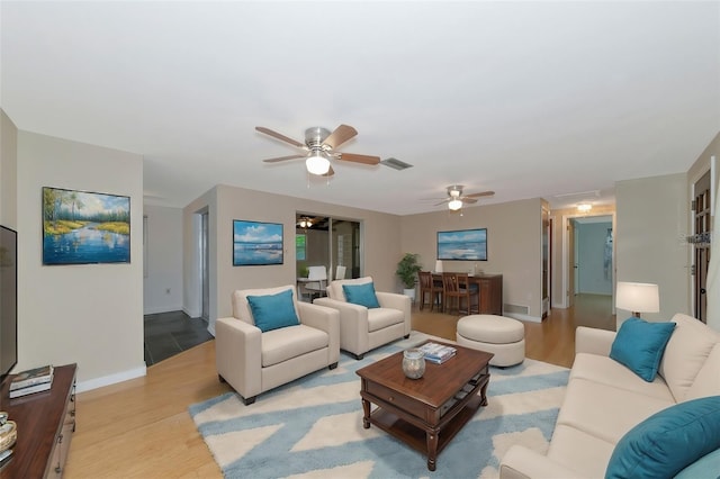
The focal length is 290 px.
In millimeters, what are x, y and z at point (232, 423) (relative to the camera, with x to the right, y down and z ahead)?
(-937, 1350, 2143)

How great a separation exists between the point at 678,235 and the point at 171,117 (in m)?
5.63

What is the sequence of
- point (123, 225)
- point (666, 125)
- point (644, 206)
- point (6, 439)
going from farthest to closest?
1. point (644, 206)
2. point (123, 225)
3. point (666, 125)
4. point (6, 439)

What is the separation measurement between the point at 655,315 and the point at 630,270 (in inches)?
23.9

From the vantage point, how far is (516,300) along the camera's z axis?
5.59 metres

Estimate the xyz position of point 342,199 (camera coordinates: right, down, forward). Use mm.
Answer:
(-328, -752, 5496)

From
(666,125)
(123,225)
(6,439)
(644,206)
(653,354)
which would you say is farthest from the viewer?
(644,206)

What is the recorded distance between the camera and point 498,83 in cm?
172

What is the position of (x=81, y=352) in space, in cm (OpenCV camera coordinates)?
(-255, 103, 267)

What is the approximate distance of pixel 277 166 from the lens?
3.44m

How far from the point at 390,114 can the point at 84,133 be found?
8.40 feet

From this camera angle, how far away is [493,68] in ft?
5.16

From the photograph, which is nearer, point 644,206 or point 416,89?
point 416,89

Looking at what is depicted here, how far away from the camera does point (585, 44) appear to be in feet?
4.56

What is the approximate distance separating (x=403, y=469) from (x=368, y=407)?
1.45ft

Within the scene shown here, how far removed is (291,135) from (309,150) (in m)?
0.23

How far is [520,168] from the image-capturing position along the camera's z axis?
3430mm

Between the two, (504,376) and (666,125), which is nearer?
(666,125)

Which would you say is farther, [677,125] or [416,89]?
[677,125]

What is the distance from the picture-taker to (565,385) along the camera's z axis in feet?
8.77

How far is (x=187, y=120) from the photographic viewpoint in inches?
87.3

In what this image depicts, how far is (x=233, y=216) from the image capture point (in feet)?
14.3

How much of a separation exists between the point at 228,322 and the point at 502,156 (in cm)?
316
